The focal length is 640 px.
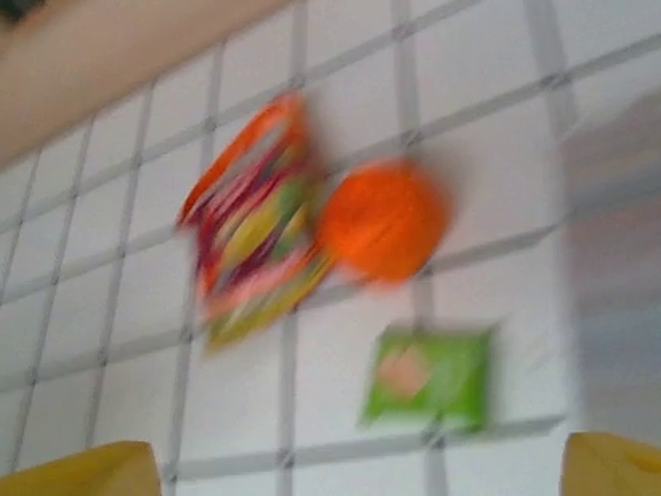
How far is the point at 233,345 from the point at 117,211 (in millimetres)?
235

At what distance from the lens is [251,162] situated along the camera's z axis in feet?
1.48

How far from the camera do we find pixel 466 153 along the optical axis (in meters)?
0.40

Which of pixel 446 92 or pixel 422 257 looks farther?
pixel 446 92

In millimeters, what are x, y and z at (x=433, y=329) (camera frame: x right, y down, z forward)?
(59, 46, 360)

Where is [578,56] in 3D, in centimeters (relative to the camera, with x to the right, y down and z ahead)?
(15.0, -11.5, 37.7)

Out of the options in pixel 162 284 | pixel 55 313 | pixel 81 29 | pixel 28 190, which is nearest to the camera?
pixel 162 284

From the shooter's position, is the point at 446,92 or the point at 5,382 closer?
the point at 446,92

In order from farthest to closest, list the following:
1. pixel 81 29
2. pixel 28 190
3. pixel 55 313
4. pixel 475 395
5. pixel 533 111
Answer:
pixel 28 190
pixel 81 29
pixel 55 313
pixel 533 111
pixel 475 395

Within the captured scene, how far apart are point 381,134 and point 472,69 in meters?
0.08

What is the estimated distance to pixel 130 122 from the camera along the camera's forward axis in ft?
2.18

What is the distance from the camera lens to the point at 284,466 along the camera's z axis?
383 millimetres

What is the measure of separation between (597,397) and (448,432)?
10.6 centimetres

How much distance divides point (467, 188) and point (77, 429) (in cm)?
36.3

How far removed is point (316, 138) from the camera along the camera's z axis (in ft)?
1.57

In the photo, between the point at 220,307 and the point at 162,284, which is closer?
the point at 220,307

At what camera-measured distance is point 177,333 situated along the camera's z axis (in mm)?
489

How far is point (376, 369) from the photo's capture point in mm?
357

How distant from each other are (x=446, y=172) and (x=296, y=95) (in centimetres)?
17.6

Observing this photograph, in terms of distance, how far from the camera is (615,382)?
24.0 centimetres

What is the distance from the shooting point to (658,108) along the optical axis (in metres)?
0.27

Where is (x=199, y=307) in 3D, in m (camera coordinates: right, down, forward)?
(-0.100, 0.045, 0.486)

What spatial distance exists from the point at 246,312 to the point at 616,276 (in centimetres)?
23.4
